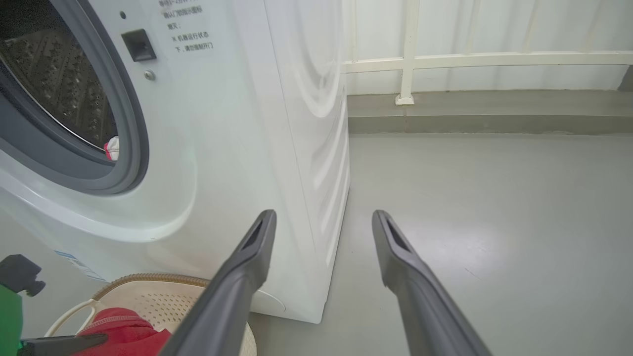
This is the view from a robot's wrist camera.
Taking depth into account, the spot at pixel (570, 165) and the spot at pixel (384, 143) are 53.9 cm apart.
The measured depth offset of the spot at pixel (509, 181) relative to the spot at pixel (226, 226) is 37.0 cm.
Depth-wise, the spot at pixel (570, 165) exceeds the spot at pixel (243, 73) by 49.6 cm.
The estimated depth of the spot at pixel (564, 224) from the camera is 52.0 cm.
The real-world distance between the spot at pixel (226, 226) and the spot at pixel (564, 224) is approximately 71.4 cm.
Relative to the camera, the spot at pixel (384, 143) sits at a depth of 88.1 cm.
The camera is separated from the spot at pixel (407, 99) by 91.1 cm.
